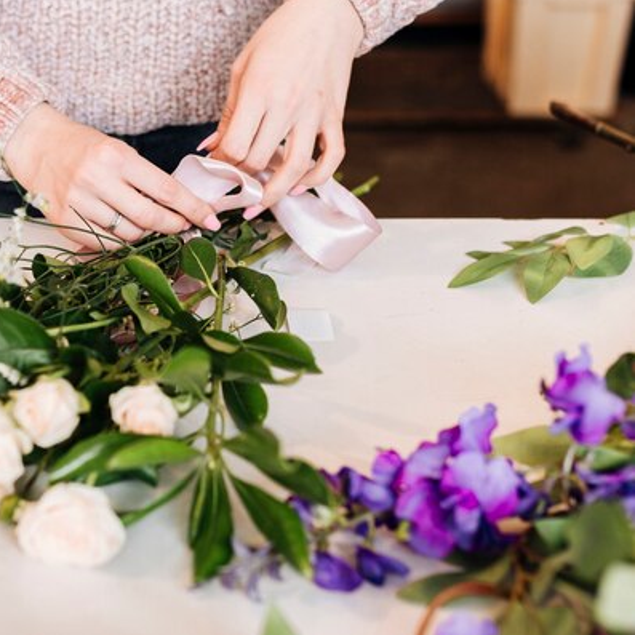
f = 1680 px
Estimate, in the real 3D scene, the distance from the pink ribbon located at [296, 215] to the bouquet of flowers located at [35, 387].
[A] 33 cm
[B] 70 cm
A
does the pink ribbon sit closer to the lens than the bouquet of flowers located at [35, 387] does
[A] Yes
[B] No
B
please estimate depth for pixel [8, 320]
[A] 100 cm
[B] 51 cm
A
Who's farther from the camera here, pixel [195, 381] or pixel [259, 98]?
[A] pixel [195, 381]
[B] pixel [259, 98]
B
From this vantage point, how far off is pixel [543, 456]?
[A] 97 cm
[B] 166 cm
A
